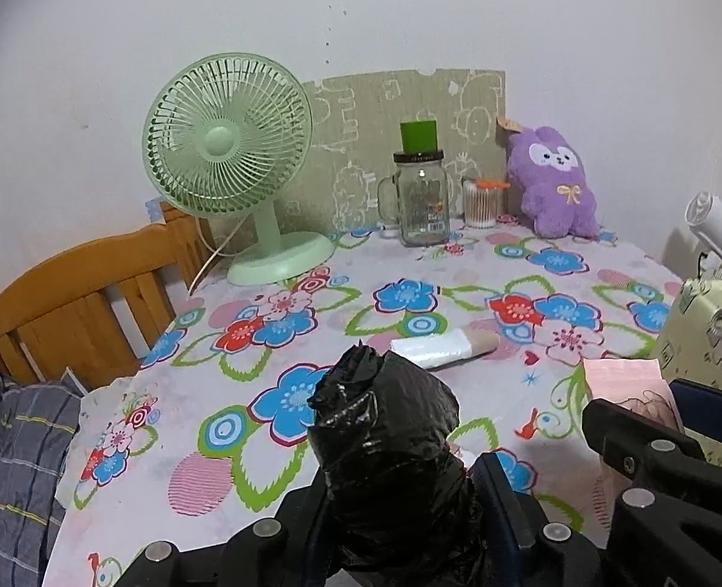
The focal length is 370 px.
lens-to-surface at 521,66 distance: 54.6 centimetres.
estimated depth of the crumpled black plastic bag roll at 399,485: 7.1 centimetres.
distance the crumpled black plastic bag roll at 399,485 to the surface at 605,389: 9.6 centimetres.
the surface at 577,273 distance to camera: 41.3 centimetres.
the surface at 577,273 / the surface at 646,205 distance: 46.9 centimetres.
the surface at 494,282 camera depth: 41.8 centimetres.
